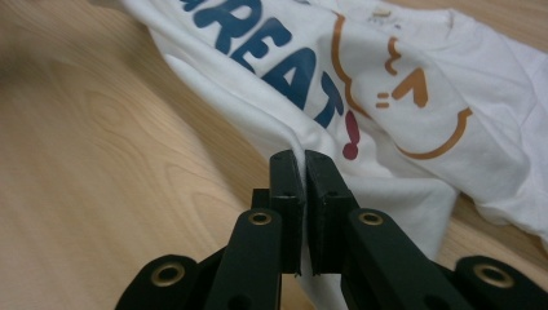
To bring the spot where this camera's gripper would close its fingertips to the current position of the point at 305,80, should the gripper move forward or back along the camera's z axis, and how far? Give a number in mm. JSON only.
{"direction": "forward", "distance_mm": 49}

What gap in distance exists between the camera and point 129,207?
0.165 m

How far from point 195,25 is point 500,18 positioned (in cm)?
28.0

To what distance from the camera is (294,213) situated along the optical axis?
77 mm

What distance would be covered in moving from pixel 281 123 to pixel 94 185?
0.422 feet

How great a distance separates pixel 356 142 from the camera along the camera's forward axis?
184 millimetres

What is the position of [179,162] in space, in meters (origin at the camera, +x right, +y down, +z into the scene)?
(-0.061, 0.005, 0.181)

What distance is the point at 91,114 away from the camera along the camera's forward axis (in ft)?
0.663

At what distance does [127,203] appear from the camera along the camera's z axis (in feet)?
0.546

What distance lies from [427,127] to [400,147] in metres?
0.019

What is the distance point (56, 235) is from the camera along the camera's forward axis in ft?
0.512

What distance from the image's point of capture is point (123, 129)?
0.639 ft

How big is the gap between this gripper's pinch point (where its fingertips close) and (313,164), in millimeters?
20

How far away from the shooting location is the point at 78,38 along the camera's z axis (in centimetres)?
24.8

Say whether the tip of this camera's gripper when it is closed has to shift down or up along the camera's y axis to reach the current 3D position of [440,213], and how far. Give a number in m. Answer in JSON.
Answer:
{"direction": "down", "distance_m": 0.026}

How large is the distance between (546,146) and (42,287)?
1.000 feet

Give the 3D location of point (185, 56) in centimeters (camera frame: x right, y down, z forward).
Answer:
(-5.2, -5.8, 16.5)

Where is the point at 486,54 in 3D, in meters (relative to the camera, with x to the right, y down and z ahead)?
(0.169, -0.079, 0.221)

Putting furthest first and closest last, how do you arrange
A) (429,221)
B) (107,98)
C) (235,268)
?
(107,98) → (429,221) → (235,268)

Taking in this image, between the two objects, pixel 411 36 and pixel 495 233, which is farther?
pixel 411 36

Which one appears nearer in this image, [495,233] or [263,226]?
[263,226]

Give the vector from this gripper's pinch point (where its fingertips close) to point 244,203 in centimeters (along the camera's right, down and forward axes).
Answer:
(-2.6, 2.2, 5.4)

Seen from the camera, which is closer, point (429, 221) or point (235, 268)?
point (235, 268)

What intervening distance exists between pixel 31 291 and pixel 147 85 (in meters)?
0.146

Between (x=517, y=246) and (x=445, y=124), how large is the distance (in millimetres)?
76

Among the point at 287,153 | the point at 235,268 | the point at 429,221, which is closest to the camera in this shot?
the point at 235,268

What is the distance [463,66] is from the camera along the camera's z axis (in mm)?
215
